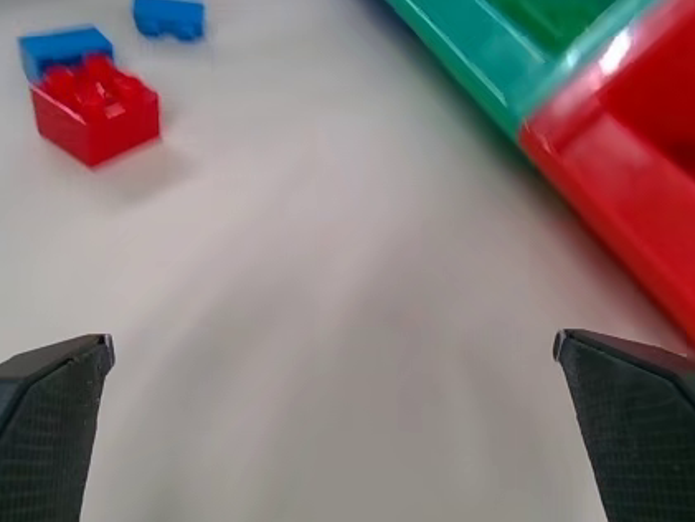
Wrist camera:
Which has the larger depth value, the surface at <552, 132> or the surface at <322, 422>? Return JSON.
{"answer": "surface at <552, 132>"}
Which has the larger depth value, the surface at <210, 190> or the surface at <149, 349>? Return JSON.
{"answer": "surface at <210, 190>"}
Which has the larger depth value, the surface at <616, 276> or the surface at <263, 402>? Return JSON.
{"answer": "surface at <616, 276>"}
